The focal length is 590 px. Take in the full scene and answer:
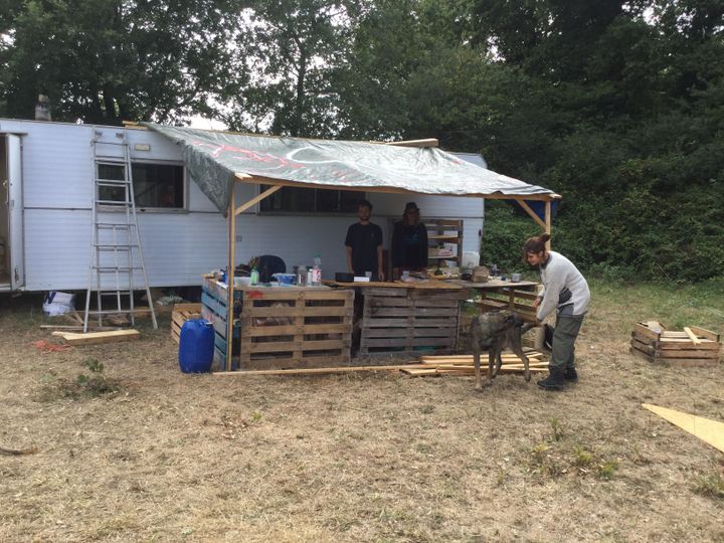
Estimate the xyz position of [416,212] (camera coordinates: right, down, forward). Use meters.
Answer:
(0.78, -0.84, 8.39)

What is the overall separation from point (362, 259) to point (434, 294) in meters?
1.30

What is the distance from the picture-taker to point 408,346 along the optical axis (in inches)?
285

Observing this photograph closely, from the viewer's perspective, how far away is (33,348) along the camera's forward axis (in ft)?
23.4

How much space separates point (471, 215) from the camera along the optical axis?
432 inches

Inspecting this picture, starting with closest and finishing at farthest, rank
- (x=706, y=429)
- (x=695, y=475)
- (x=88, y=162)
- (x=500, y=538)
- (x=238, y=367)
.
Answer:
(x=500, y=538), (x=695, y=475), (x=706, y=429), (x=238, y=367), (x=88, y=162)

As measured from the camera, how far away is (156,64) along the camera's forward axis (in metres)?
15.9

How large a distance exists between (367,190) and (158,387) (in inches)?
118

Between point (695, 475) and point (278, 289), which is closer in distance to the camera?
point (695, 475)

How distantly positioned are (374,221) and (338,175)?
3606mm

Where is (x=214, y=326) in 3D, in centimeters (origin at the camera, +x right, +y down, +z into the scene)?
(-172, 64, 684)

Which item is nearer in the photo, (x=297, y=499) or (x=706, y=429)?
(x=297, y=499)

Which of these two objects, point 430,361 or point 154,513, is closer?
point 154,513

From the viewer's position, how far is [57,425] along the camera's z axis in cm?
465

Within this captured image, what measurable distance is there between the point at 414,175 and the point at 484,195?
0.95 metres

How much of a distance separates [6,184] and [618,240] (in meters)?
13.7

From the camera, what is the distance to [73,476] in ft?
12.4

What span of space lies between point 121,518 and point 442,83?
17.8 metres

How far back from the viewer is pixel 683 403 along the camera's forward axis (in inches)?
227

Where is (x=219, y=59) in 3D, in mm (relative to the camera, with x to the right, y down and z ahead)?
(-4159, -6187, 17125)

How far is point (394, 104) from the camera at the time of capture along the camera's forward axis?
713 inches

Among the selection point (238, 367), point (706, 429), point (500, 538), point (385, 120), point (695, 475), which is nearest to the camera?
point (500, 538)

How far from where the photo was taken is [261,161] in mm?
6938
